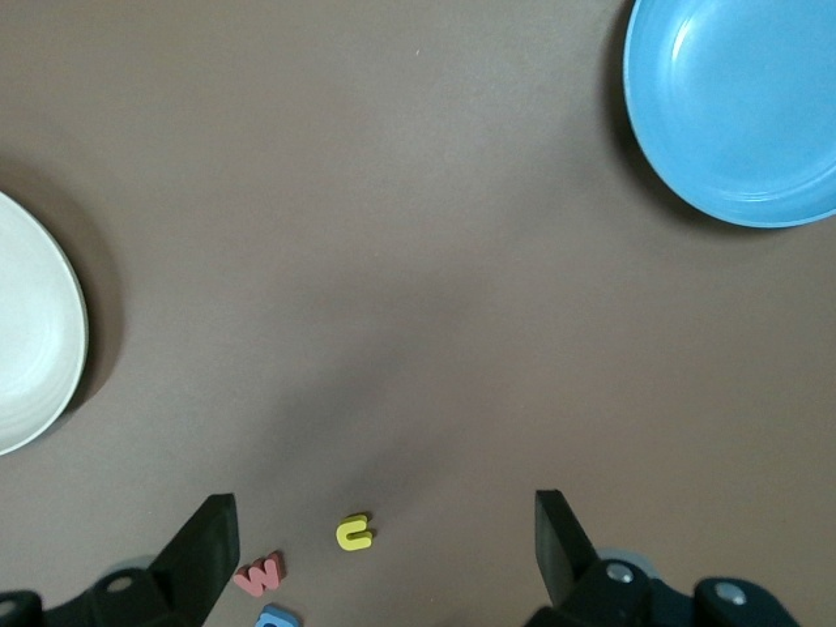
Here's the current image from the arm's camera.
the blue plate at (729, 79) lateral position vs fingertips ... right by 0.207 meters
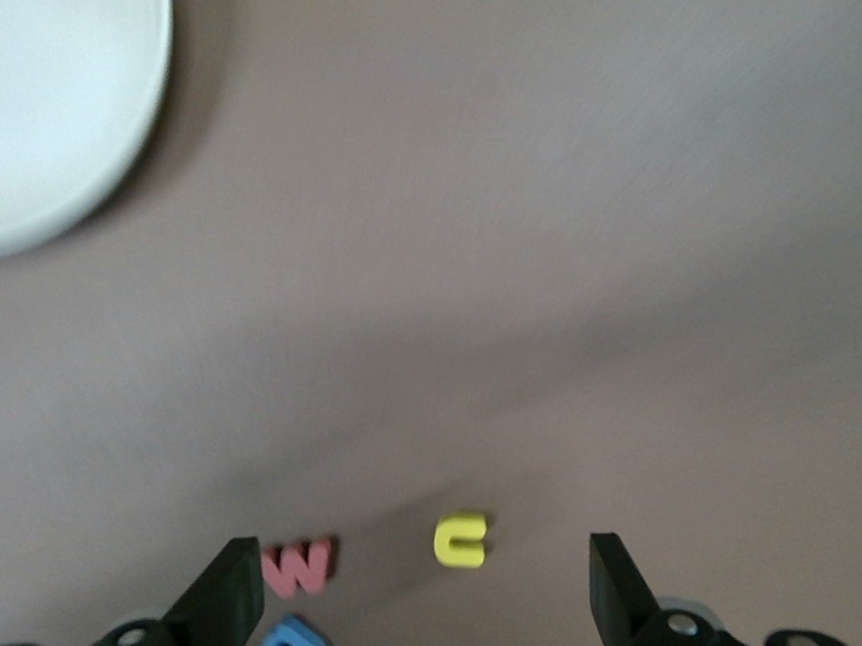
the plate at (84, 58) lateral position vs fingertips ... left by 0.148 meters
